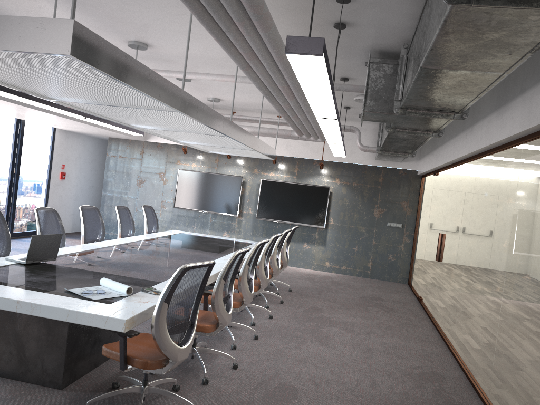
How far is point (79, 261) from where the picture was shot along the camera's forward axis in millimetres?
4795

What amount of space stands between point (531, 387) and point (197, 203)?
8694mm

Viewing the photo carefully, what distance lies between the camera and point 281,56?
151 inches

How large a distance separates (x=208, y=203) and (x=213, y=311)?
281 inches

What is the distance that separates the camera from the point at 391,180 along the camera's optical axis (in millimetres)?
10480

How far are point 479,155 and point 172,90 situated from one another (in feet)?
12.2

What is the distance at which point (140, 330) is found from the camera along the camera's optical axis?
16.9 feet

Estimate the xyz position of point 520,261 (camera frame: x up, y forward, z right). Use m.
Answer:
(-0.49, 3.87, 2.08)

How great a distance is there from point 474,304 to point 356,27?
10.4 feet

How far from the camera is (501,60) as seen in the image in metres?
2.91

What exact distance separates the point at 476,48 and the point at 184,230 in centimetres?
935

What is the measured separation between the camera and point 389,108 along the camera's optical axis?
16.5ft

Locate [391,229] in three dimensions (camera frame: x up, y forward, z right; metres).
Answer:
(-0.61, 10.48, 2.72)

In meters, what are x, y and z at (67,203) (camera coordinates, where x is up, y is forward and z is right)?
(-0.03, 11.82, -5.11)

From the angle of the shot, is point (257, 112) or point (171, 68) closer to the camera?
point (171, 68)

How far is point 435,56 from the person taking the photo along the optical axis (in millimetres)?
2975

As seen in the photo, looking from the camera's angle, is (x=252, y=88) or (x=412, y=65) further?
(x=252, y=88)

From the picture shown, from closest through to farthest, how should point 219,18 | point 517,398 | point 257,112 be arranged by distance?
point 219,18
point 517,398
point 257,112

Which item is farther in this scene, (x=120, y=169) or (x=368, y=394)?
(x=120, y=169)

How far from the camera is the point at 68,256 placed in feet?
16.4

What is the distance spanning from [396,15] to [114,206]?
9262mm

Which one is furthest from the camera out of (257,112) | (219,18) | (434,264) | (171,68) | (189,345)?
(257,112)

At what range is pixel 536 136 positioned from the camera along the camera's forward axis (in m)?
3.82
